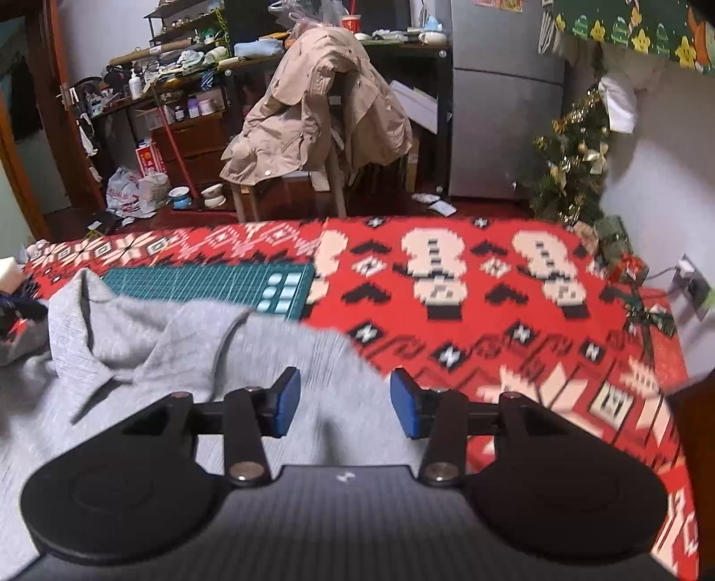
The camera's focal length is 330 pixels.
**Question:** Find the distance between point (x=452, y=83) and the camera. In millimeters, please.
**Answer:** roughly 1094 millimeters

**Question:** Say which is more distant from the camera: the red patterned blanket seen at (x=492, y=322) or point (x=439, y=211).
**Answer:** point (x=439, y=211)

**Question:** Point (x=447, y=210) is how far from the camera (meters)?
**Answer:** roughly 1.369 meters

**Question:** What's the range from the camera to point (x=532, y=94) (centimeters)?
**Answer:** roughly 102.3 centimeters

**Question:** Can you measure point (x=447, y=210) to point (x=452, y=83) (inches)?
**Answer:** roughly 22.0 inches

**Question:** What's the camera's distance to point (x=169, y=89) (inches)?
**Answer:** roughly 52.9 inches

